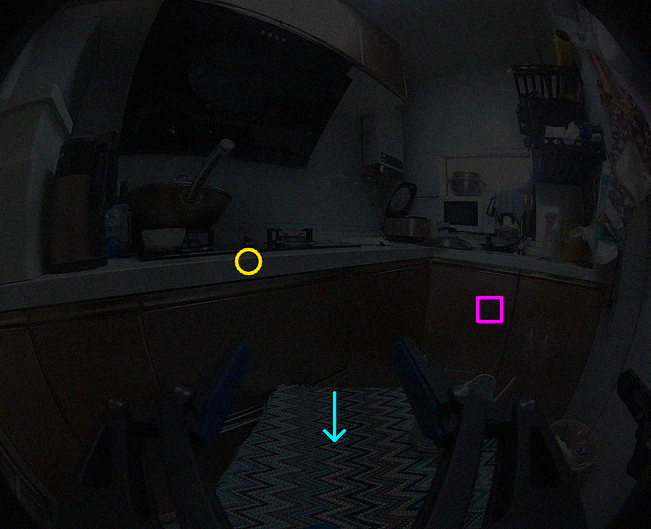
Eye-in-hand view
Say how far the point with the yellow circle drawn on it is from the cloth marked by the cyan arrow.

~40.7cm.

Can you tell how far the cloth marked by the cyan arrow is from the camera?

~41.9cm.

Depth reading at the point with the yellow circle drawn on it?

~50.0cm.

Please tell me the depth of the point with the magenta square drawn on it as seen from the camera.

~94.3cm.

